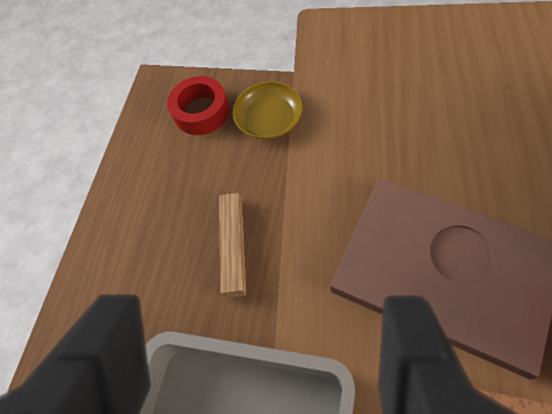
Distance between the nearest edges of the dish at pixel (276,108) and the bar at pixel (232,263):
5.1cm
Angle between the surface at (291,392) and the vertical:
90°
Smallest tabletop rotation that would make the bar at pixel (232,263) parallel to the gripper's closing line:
83°
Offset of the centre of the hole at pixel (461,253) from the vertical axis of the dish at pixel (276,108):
19.0cm
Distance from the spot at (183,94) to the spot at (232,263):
16.1cm
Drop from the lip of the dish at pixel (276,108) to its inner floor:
1.0cm
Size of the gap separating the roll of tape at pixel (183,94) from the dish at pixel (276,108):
0.7cm
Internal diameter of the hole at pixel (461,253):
4.1cm
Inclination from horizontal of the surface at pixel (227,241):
0°
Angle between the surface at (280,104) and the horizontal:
1°
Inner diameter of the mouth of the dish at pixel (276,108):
5.6cm
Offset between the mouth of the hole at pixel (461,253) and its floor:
0.3cm
